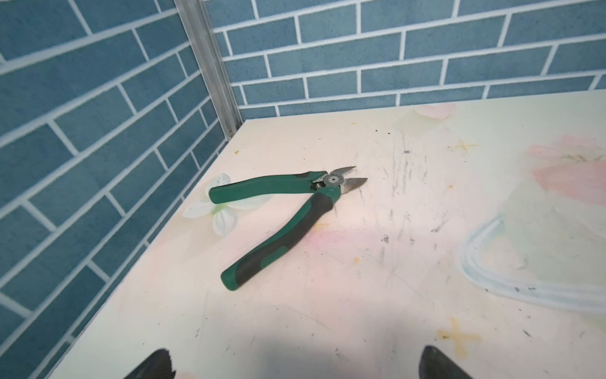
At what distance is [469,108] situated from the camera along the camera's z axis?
0.365 m

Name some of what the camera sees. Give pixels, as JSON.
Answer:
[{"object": "pliers", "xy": [293, 215]}]

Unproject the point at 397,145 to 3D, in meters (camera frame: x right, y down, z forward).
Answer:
(0.119, -0.051, 0.328)

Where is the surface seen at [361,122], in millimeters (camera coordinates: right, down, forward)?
(87, -91, 384)

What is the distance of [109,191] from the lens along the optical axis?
0.304 meters

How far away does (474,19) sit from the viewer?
0.346 metres

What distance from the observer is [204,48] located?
42.1 centimetres

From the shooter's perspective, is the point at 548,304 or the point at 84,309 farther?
the point at 84,309

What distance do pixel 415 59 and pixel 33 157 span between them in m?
0.470

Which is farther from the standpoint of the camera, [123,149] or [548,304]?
[123,149]

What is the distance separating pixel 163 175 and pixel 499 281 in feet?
1.349

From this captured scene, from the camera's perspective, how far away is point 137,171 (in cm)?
34.0

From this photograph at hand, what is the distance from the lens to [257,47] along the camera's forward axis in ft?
1.382

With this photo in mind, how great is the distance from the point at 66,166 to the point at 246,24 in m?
0.305

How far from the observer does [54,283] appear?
24.4 cm

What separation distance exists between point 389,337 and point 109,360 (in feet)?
0.681

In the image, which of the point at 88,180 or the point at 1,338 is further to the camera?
the point at 88,180

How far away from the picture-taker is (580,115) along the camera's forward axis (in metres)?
0.314
